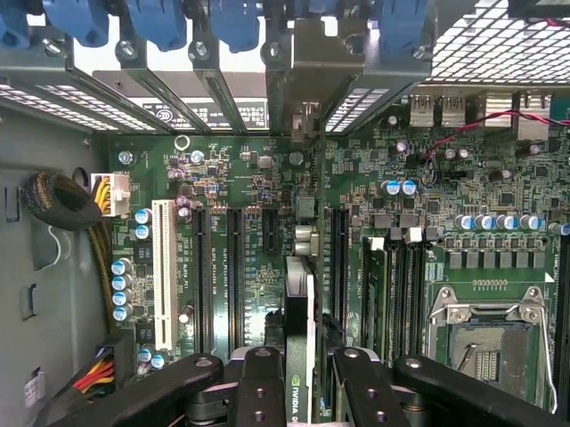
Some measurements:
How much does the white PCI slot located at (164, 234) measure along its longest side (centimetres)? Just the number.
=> 8.5
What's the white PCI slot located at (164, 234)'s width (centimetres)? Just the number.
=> 1.2
